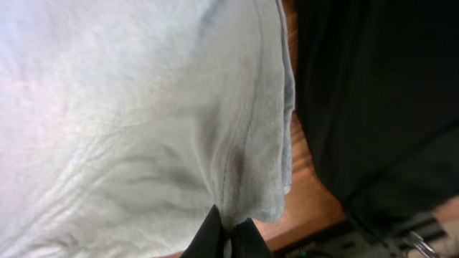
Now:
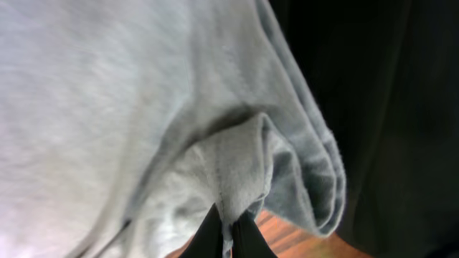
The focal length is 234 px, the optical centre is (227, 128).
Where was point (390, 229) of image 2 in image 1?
[338, 172]
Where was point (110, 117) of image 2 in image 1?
[235, 78]
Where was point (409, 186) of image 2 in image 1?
[348, 147]
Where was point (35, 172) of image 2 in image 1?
[187, 94]
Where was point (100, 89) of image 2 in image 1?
[237, 66]
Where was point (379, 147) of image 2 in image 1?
[337, 121]
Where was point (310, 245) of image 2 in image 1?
[297, 177]
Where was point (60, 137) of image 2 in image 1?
[209, 81]
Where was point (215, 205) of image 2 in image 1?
on the gripper
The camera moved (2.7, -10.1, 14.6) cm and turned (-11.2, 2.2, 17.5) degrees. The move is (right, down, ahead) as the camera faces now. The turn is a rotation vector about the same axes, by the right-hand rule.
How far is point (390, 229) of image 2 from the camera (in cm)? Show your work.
Same point in image 1: (338, 172)
Lens distortion: small
With the camera's turn undone = (338, 172) rotated by (11.2, -2.2, -17.5) degrees = (328, 93)
Parallax in y = 93 − 229 = -136 px
Pixels from centre = 93 − 128 = -35 px
Depth = (focal length × move down − pixels from centre × move ahead) ÷ parallax = (234 × (-10.1) − (-35) × 14.6) ÷ (-136) = (-2363.4 − (-511)) ÷ (-136) = -1852.4 ÷ (-136) = 13.6 cm
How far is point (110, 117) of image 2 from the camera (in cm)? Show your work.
Same point in image 1: (235, 78)
Lens distortion: small
With the camera's turn undone = (235, 78) rotated by (11.2, -2.2, -17.5) degrees = (203, 29)
Parallax in x = 203 − 110 = 93 px
Pixels from centre = 203 − 227 = -24 px
Depth = (focal length × move right − pixels from centre × move ahead) ÷ parallax = (234 × 2.7 − (-24) × 14.6) ÷ 93 = (631.8 − (-350.4)) ÷ 93 = 982.2 ÷ 93 = 10.6 cm
